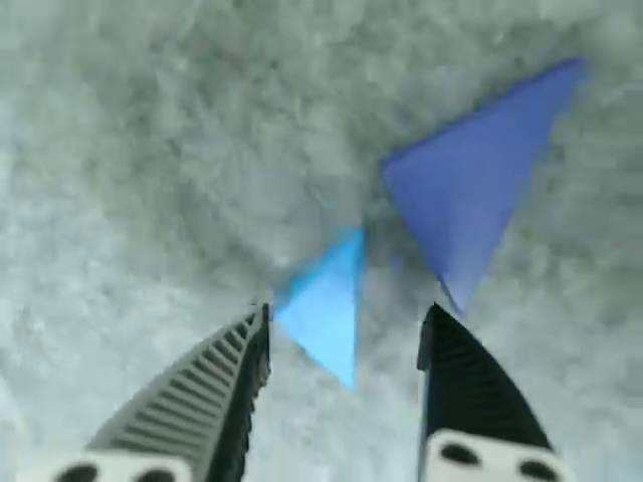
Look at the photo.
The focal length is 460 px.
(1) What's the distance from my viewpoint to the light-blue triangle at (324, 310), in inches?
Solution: Maybe 5 in.
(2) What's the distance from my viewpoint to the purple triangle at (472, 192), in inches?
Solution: Maybe 5 in.
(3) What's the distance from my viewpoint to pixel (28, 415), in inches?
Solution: Maybe 5 in.
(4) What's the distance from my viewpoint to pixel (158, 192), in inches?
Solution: Maybe 4 in.
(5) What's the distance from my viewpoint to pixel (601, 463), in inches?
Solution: Maybe 7 in.
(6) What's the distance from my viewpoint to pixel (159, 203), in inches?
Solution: Maybe 4 in.
